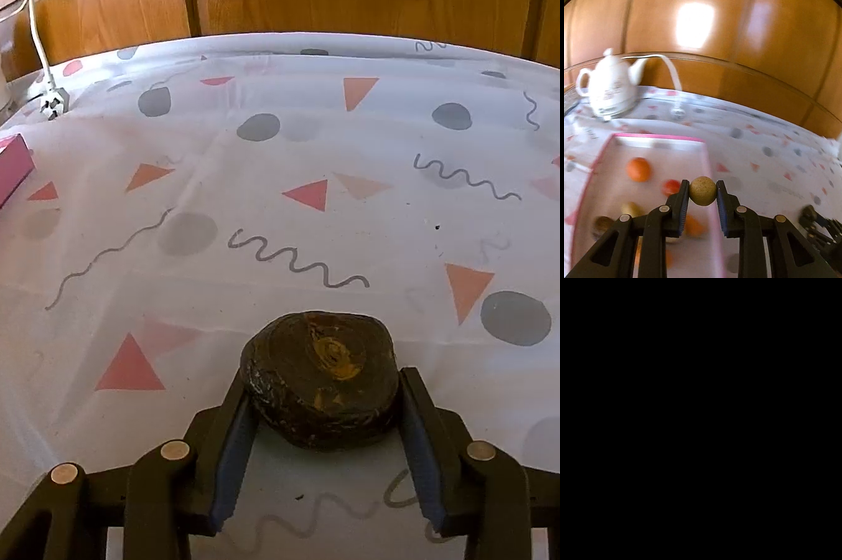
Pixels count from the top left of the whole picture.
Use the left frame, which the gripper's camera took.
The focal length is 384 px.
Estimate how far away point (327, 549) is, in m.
0.087
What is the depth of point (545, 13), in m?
0.294
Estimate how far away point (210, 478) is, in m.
0.069
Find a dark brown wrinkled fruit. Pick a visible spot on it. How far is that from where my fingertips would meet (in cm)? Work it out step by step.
Where the fingertips would meet: pixel (329, 381), depth ≈ 12.9 cm
Dark brown wrinkled fruit: pixel (323, 387), depth ≈ 10.1 cm
Forward = object depth - fingertip depth = 10.1 - 12.9 = -2.8 cm
Right of the fingertips ≈ -0.2 cm
Down from the fingertips ≈ -0.6 cm
Distance = √(forward² + right² + down²) = √((-2.8)² + (-0.2)² + (-0.6)²) = 2.9 cm
